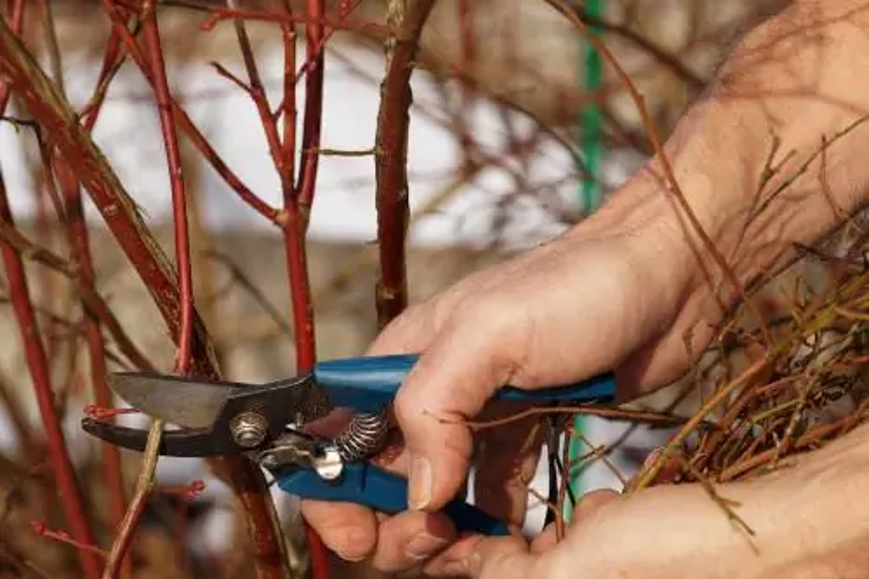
Could you tell me the width of the pruning shears at (296,407)? (in mm) Reply in plain English. The pruning shears at (296,407) are approximately 50 millimetres in width.
Compare the real-world size of the pruning shears at (296,407) and the blue shear handle at (393,372). Which is larger? Reply in plain English. Of the pruning shears at (296,407) and the blue shear handle at (393,372), the bigger one in real life is the pruning shears.
For the blue shear handle at (393,372), is its width over 9 millimetres? Yes
Range to the blue shear handle at (393,372)? (in mm) Reply in plain English. The camera's distance to the blue shear handle at (393,372) comes out to 757 millimetres.
How far into the scene is the pruning shears at (296,407), counting from the camera? (in mm) Reply in plain English. Looking through the camera, the pruning shears at (296,407) are about 771 millimetres away.
the depth at the metal coil spring at (362,437)? (in mm) Reply in plain English. The estimated depth of the metal coil spring at (362,437) from the camera is 785 millimetres.
